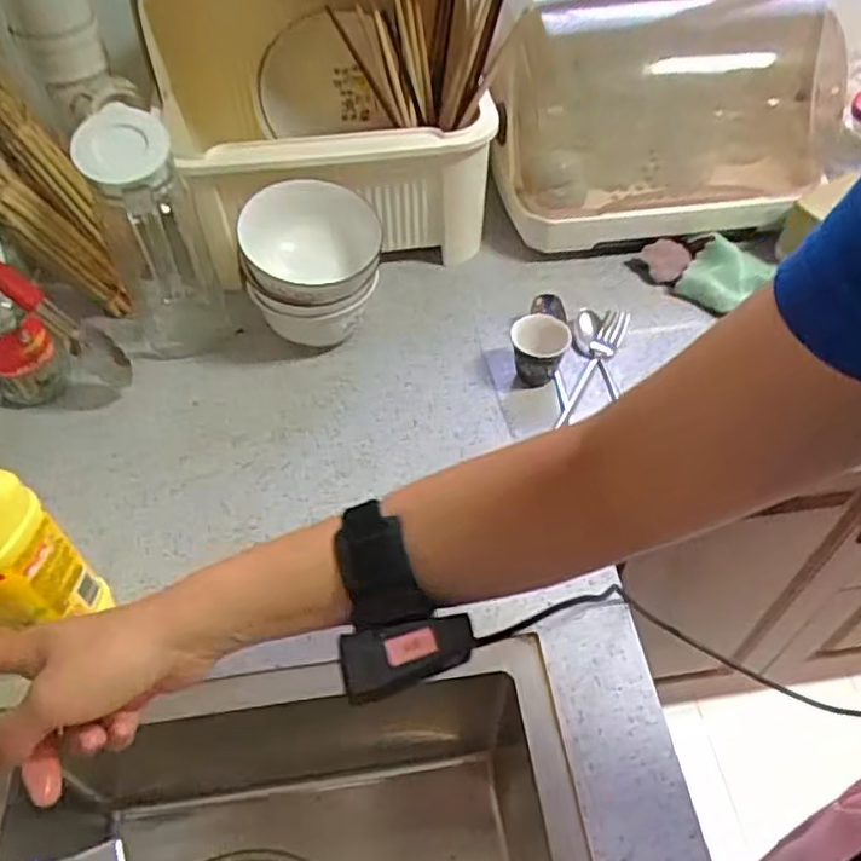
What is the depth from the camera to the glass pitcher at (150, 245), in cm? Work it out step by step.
Opposite edges: (103, 106), (203, 353)
Actual size across the line of sight ≈ 24.2 cm
Size in the image = sqrt((203 - 103)^2 + (353 - 106)^2) = 266 px
Focal length ≈ 740 px
Distance = focal length * actual size / size in the image = 740 * 24.2 / 266 = 67.3 cm
